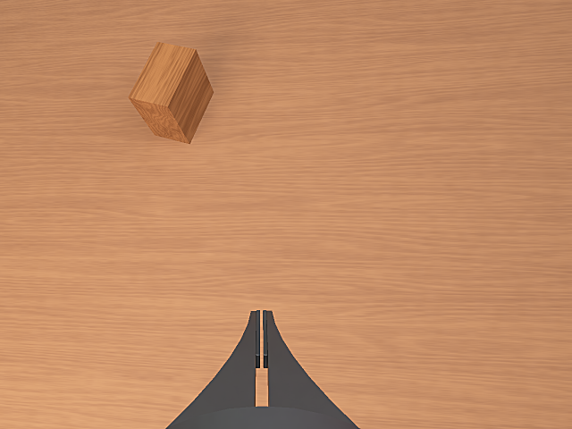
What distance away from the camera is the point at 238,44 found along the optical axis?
50.5cm

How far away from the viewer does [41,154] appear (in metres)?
0.482

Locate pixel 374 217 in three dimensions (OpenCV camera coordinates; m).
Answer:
(0.077, 0.003, 0.415)

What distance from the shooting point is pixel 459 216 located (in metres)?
0.406

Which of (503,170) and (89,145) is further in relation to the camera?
(89,145)

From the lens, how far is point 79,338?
0.404m

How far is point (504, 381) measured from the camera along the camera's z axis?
1.168 ft

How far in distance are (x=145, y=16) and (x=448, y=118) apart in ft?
1.168

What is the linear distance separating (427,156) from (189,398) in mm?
292

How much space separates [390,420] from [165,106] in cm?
31.3

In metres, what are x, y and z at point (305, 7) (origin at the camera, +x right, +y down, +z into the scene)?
(0.021, -0.226, 0.513)

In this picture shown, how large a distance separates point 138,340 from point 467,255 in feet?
0.939

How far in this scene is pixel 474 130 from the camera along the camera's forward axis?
0.435m

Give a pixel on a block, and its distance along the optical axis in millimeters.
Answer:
[172, 92], 411 millimeters

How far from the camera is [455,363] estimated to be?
0.364m

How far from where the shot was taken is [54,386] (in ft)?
1.281
